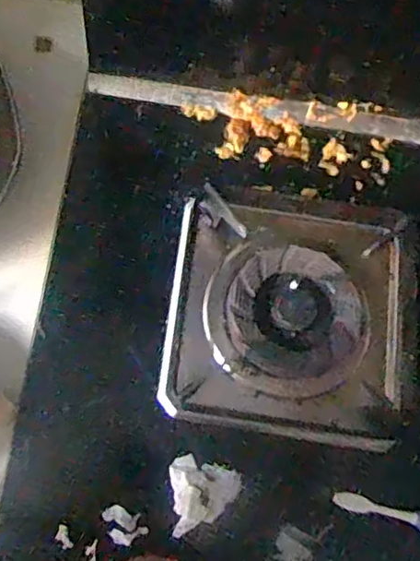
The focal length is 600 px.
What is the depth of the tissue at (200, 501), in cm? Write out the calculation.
Edges: (181, 455), (181, 537)
Physical size ≈ 7.0 cm
Apparent size = 537 − 455 = 82 px
Distance from the camera = focal length × physical size / apparent size = 600 × 7.0 / 82 = 51.2 cm
